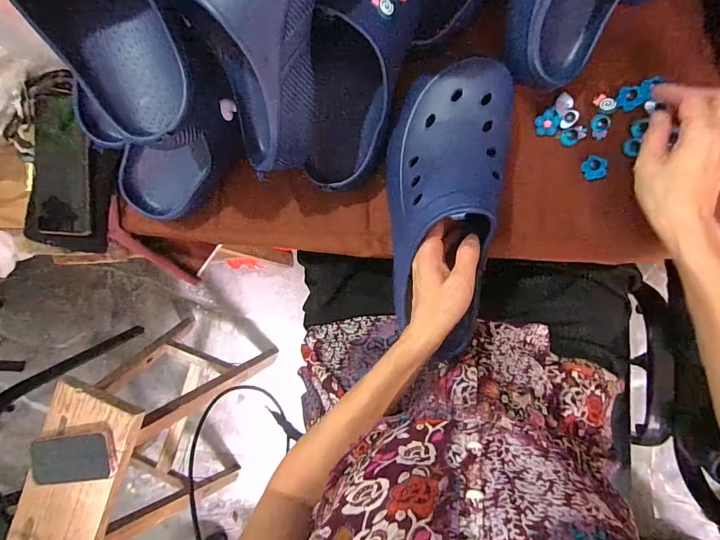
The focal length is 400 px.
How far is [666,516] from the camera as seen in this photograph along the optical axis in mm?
1010

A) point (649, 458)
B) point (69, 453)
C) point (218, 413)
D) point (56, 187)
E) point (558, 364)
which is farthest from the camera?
point (218, 413)

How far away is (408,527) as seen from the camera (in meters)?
0.260

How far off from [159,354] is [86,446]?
35.9 cm

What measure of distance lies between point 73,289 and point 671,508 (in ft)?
5.913

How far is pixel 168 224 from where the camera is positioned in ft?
1.709

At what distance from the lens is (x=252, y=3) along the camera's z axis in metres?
0.301

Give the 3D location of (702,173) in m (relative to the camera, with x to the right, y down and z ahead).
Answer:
(0.289, -0.082, 0.341)

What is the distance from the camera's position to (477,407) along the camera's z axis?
0.439 m

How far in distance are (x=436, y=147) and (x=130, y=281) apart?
1199 mm

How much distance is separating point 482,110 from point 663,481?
1.140 m

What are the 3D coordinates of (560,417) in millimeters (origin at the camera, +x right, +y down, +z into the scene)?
(225, 166, 453)

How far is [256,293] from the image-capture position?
1.202 metres

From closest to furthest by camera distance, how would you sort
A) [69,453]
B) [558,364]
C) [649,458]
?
1. [558,364]
2. [69,453]
3. [649,458]

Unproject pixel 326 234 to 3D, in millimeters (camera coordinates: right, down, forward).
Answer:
(-41, -44, 504)

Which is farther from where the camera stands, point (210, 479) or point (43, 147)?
point (210, 479)

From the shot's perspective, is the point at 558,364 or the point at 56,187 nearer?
the point at 558,364

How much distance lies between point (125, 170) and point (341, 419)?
14.71 inches

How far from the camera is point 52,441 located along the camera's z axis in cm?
72.8

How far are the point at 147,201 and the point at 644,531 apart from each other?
1.373 m

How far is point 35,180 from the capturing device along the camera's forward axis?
547 mm

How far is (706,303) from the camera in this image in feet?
1.137

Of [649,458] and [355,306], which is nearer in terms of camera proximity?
[355,306]
